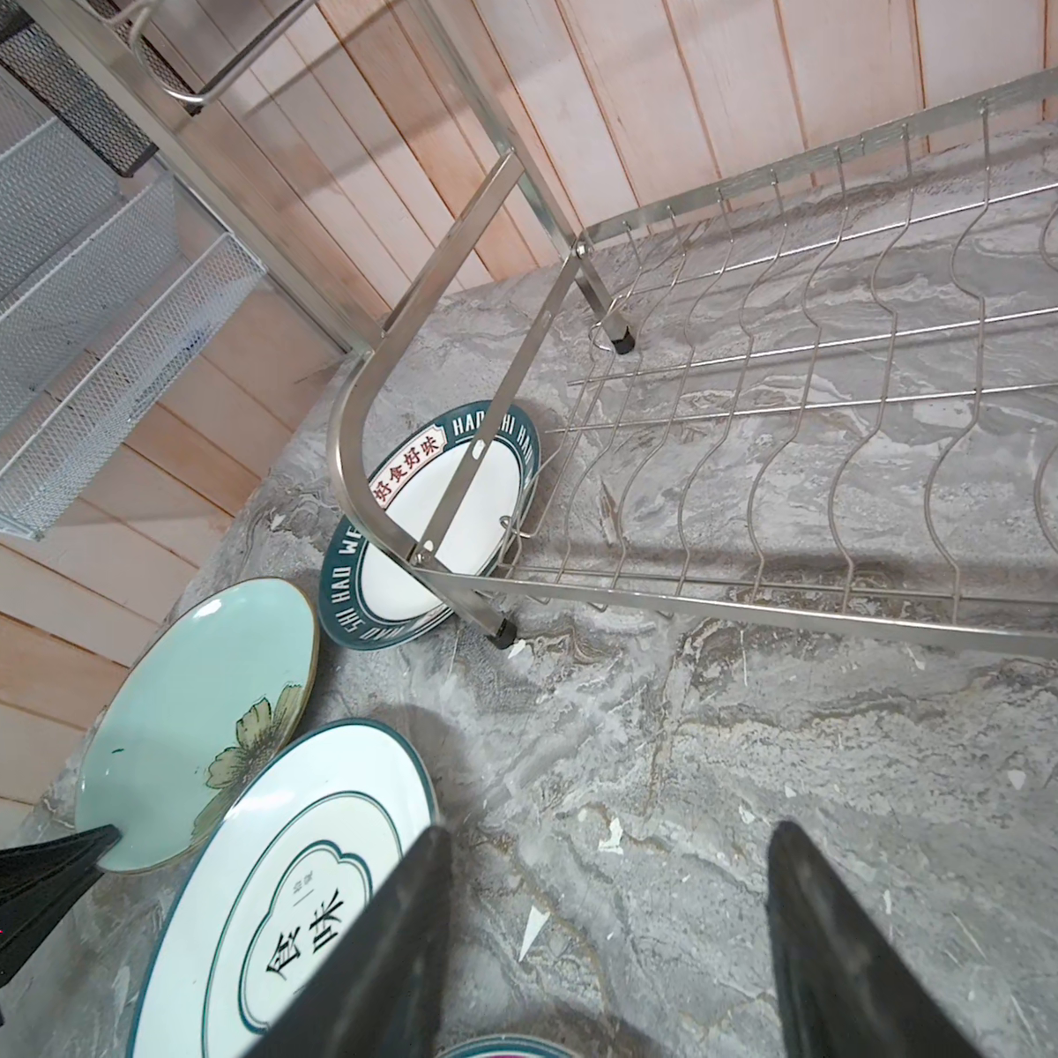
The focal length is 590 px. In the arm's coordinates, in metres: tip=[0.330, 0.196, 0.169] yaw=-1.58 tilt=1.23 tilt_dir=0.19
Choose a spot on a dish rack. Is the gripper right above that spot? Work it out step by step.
Dish rack: pixel (856, 384)
Going straight down, the gripper lands at: (845, 975)
Error right in the image ~ 0.069 m
Error up in the image ~ 0.248 m
Image right, in the arm's axes = (cos(yaw), sin(yaw)) = (cos(-1.58), sin(-1.58)) = (-0.009, -1.000)
Image up, in the arm's axes = (-sin(yaw), cos(yaw)) = (1.000, -0.009)
Move = error right * image right + error up * image up = 0.069 * (-0.009, -1.000) + 0.248 * (1.000, -0.009) = (0.247, -0.071) m
Target = tip + move = (0.330, 0.196) + (0.247, -0.071) = (0.577, 0.125) m
Distance to move = sqrt(0.247**2 + (-0.071)**2) = 0.257 m
Lined up (within 0.02 m)? 0.257 >= 0.02, so no
